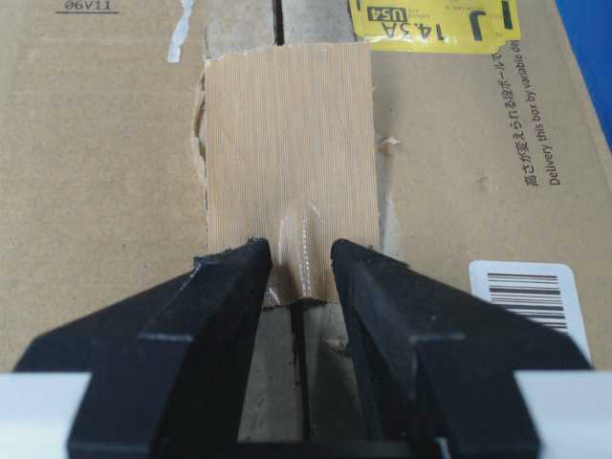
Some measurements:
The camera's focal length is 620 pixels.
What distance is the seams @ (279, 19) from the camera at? 21 centimetres
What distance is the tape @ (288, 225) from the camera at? 17 centimetres
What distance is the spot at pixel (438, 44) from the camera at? 22 centimetres
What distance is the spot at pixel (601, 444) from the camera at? 8 centimetres
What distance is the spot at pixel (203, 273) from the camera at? 13 centimetres
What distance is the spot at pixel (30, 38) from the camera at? 21 centimetres
